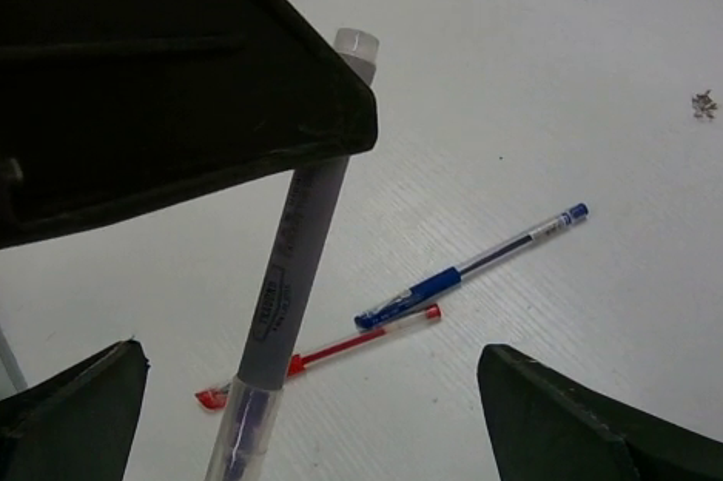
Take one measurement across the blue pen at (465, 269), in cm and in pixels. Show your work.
Physical size ≈ 14.8 cm
Endpoints: (357, 328), (584, 206)
Size in the image = √((584 - 357)² + (328 - 206)²) = 258 px
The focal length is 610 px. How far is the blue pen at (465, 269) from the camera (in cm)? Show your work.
Depth = focal length · physical size / size in the image = 610 · 14.8 / 258 = 35.0 cm
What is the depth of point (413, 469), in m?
0.313
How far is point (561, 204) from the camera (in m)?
0.357
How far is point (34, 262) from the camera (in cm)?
42.8
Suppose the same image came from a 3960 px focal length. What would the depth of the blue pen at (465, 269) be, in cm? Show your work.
Depth = focal length · physical size / size in the image = 3960 · 14.8 / 258 = 227.2 cm
